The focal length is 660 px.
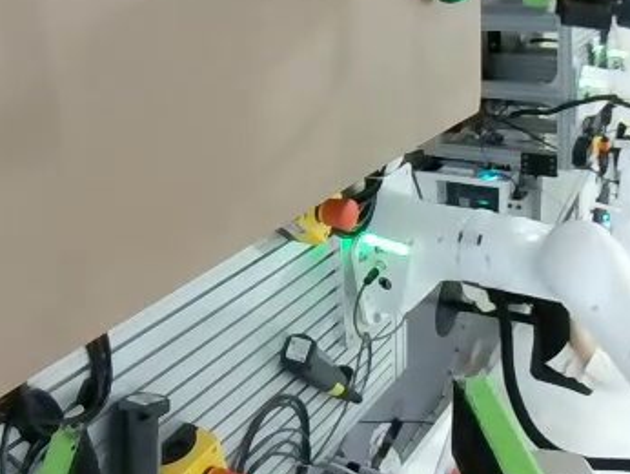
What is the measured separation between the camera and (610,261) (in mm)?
798

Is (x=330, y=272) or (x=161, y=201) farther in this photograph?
(x=330, y=272)

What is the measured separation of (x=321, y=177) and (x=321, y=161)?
0.02 metres

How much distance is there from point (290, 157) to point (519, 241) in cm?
41.9

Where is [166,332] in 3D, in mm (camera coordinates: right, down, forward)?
(-161, 104, 701)

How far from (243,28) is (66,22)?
18.2cm

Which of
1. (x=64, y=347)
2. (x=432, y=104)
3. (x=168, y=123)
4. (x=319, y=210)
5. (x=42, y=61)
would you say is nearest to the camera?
(x=42, y=61)

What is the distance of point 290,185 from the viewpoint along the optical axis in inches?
24.90

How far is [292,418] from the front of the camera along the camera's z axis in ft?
3.10

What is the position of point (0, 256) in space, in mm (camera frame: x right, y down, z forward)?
(-195, 12, 379)

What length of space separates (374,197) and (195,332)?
1.215 ft

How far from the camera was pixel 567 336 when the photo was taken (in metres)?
2.91

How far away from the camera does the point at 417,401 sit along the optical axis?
343.2 cm

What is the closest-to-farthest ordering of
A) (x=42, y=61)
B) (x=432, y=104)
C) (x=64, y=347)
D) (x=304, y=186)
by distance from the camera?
(x=42, y=61) < (x=64, y=347) < (x=304, y=186) < (x=432, y=104)

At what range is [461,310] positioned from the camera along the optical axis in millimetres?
3559

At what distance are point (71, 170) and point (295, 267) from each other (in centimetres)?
49.8

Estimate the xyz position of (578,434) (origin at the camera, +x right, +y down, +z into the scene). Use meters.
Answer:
(1.424, 1.045, 3.253)

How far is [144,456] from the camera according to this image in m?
0.63

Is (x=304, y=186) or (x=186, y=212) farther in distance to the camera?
(x=304, y=186)

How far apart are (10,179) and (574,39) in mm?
2379

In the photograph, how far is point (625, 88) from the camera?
255.7cm

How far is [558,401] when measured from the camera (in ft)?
10.73

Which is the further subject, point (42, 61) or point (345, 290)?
point (345, 290)
